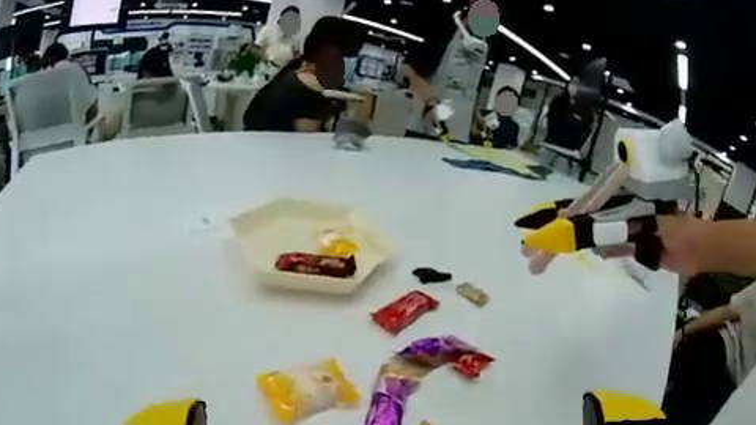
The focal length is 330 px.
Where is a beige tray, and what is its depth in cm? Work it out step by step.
Location: (259, 229)
Edges: (235, 238), (389, 255)
Apparent size = √((389 − 235)² + (255 − 238)²) = 155 px
Physical size ≈ 20.1 cm
Depth = focal length × physical size ÷ apparent size = 330 × 20.1 ÷ 155 = 42.8 cm
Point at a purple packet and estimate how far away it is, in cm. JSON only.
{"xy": [386, 413], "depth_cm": 23.2}
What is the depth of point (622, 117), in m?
4.387
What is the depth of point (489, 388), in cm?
29.2
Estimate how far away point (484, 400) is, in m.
0.277
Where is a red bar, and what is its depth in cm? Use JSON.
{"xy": [405, 312], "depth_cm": 35.3}
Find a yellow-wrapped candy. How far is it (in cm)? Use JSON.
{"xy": [304, 388], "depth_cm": 23.3}
